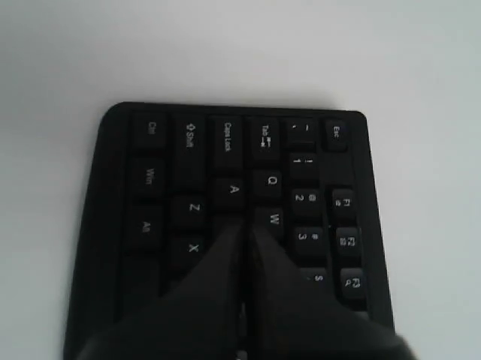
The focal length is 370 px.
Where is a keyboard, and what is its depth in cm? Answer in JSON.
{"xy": [179, 170], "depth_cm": 17.7}
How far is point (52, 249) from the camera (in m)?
0.176
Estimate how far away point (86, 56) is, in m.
0.207
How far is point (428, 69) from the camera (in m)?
0.241
